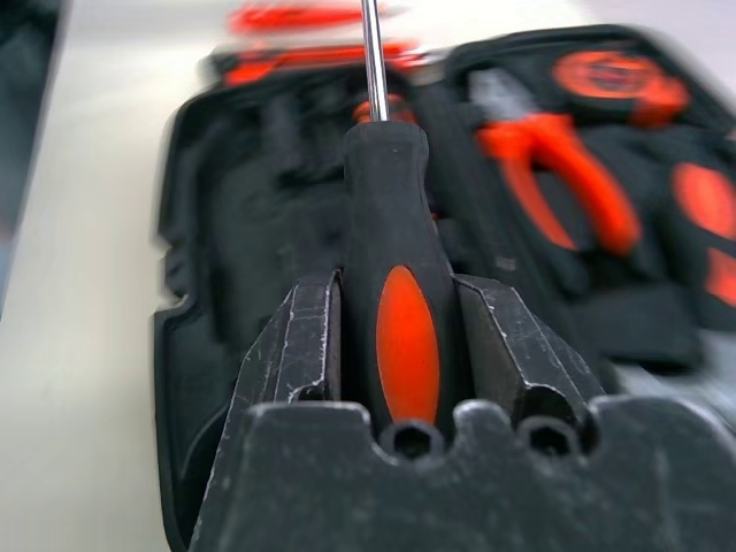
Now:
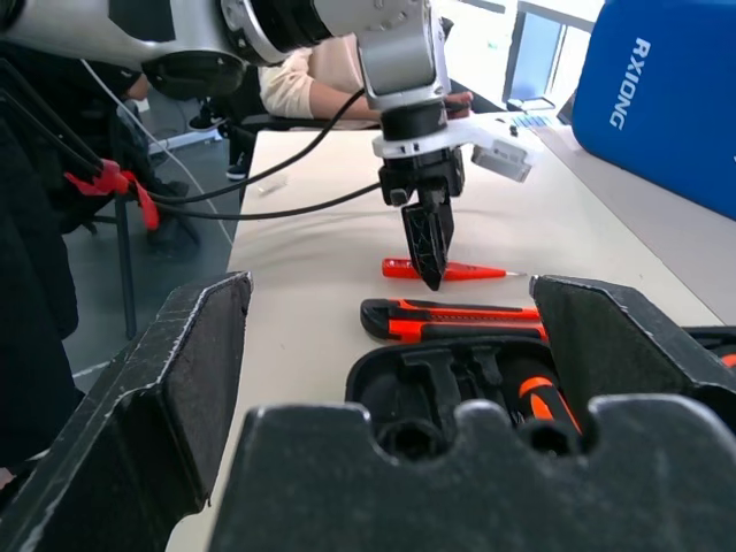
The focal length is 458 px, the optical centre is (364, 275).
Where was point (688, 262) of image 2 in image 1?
out of view
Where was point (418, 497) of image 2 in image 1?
on the gripper
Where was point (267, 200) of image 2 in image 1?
out of view
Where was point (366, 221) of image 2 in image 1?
out of view
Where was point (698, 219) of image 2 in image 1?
out of view
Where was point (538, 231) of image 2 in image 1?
out of view
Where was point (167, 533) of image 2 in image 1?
on the gripper
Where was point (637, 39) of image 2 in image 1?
out of view
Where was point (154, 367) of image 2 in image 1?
on the gripper
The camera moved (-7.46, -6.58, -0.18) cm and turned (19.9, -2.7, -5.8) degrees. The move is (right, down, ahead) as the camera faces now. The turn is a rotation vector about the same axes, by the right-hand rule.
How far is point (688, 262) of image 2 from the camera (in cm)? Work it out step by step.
In image 1: out of view, so can't triangulate
Estimated depth ≈ 40.6 cm
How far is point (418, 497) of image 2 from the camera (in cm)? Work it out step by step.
In image 1: it moves with the camera, so can't triangulate
Estimated depth ≈ 4.1 cm
